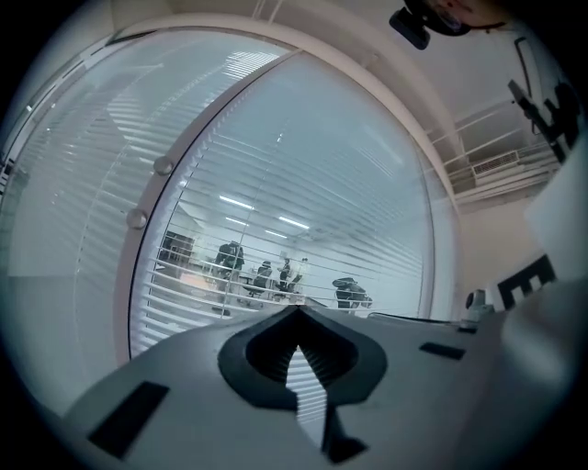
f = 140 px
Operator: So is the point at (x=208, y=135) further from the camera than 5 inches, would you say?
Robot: yes
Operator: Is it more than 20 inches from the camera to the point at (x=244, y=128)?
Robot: no
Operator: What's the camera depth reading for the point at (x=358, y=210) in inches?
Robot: 13 inches
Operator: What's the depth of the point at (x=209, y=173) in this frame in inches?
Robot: 8 inches
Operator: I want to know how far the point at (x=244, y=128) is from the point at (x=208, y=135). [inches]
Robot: 3 inches
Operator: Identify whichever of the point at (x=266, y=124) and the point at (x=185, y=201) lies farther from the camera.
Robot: the point at (x=266, y=124)
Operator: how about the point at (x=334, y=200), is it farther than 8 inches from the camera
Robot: yes
